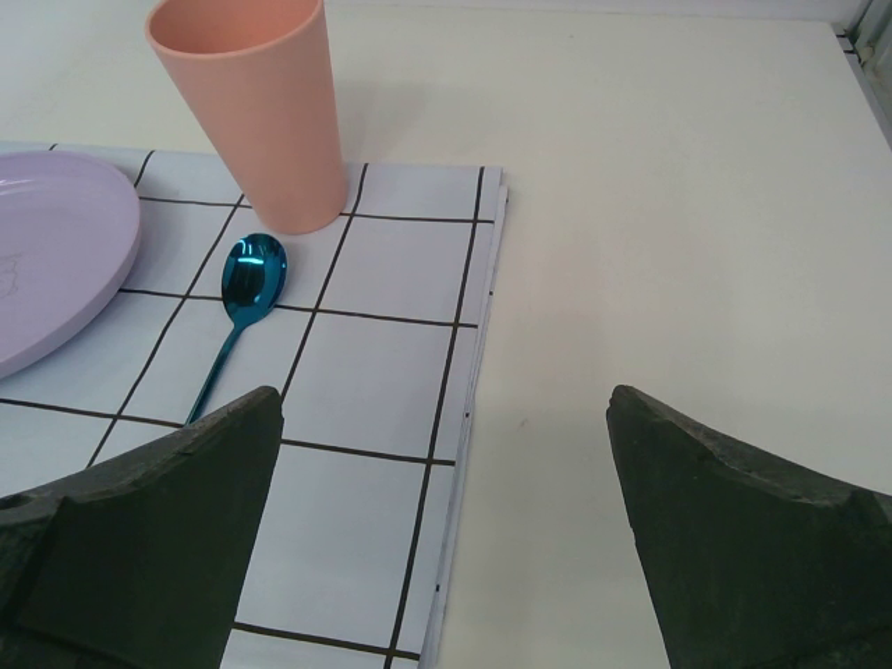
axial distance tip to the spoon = 14.0cm.
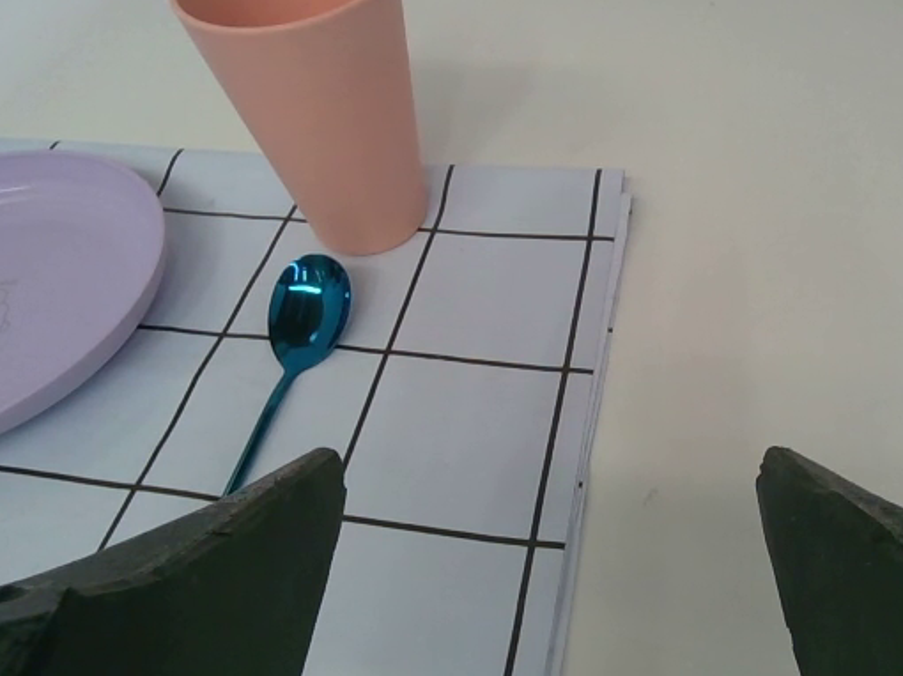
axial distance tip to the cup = 17.3cm.
